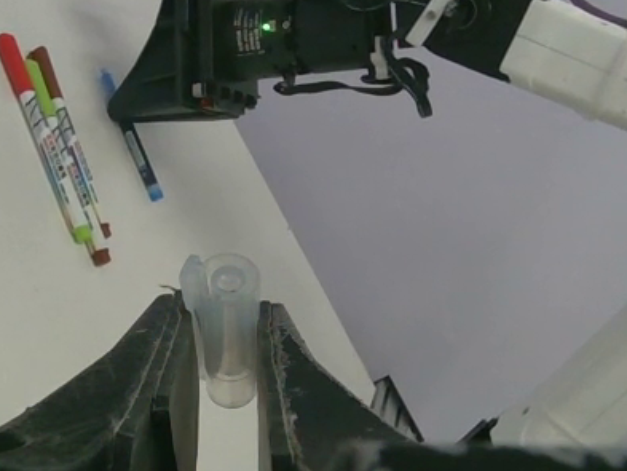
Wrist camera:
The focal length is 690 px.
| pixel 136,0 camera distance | 68 centimeters |
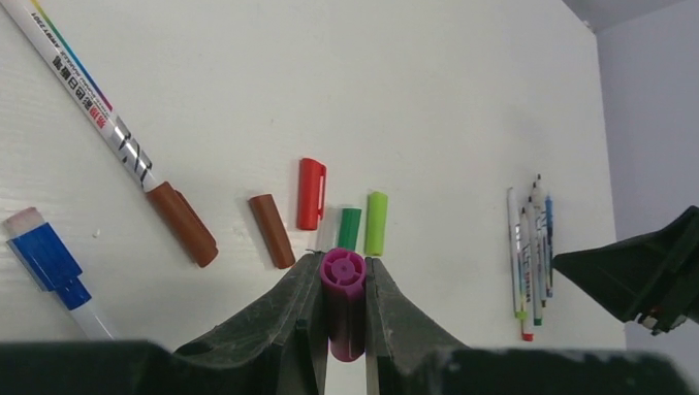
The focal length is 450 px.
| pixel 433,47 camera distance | 38 centimeters |
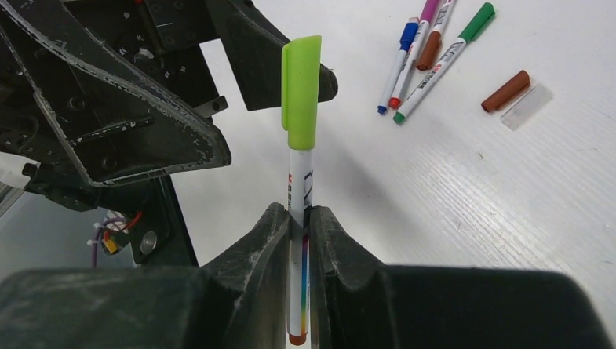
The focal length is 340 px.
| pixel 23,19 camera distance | 13 centimeters |
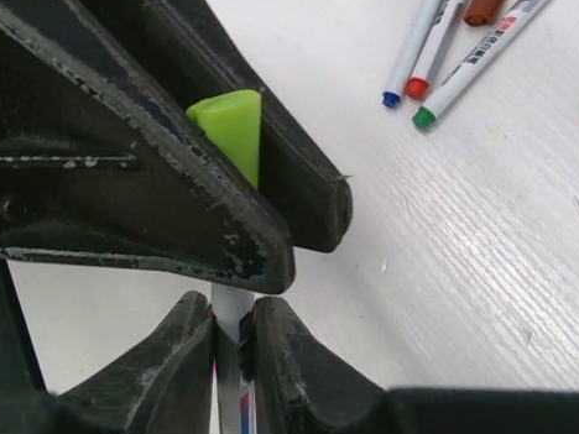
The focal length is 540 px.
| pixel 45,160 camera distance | 11 centimeters |
